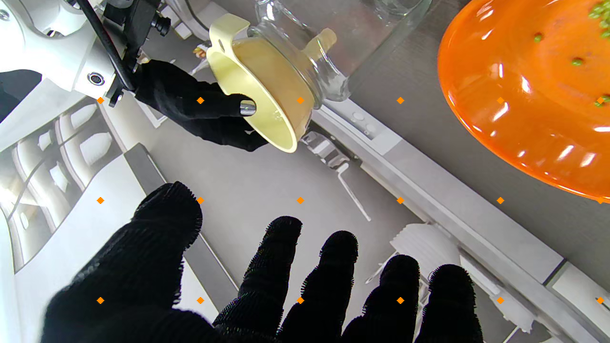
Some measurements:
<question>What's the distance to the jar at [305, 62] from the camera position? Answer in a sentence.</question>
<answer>Looking through the camera, the jar at [305, 62] is about 21.8 cm away.</answer>
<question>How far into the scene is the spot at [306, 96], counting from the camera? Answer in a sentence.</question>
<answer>The spot at [306, 96] is at a depth of 22.9 cm.</answer>
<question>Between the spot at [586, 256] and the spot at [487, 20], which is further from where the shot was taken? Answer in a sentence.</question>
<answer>Comparing how far the spot at [487, 20] and the spot at [586, 256] are from the camera, the farther is the spot at [586, 256].</answer>
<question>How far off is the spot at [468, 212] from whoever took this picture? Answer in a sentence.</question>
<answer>Along the camera's viewing axis, the spot at [468, 212] is 45.1 cm out.</answer>
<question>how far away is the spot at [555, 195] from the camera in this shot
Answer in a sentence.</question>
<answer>Along the camera's viewing axis, the spot at [555, 195] is 31.3 cm out.</answer>
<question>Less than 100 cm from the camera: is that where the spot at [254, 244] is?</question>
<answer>Yes.</answer>
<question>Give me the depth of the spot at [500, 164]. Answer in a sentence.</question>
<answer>The spot at [500, 164] lies at roughly 34.8 cm from the camera.</answer>
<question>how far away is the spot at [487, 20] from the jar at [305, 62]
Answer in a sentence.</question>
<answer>A straight line from the jar at [305, 62] to the spot at [487, 20] would be 13.2 cm long.</answer>
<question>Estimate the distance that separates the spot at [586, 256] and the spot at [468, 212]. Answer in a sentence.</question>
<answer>Going straight from the spot at [586, 256] to the spot at [468, 212] covers 14.9 cm.</answer>
